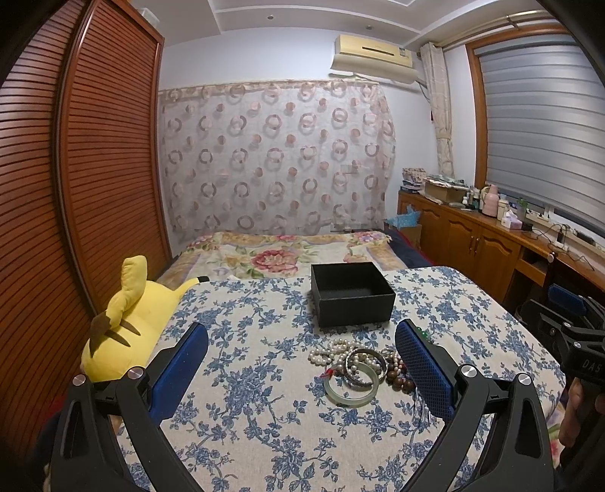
the point at (x=427, y=75) distance from lens:
1.58 metres
measured depth of the point at (x=176, y=212):
2.06 metres
more distant of the point at (x=221, y=165) / the point at (x=491, y=227):
the point at (x=221, y=165)
the point at (x=246, y=176) depth (from camera):
2.04 metres
camera depth of the point at (x=338, y=147):
2.04 metres
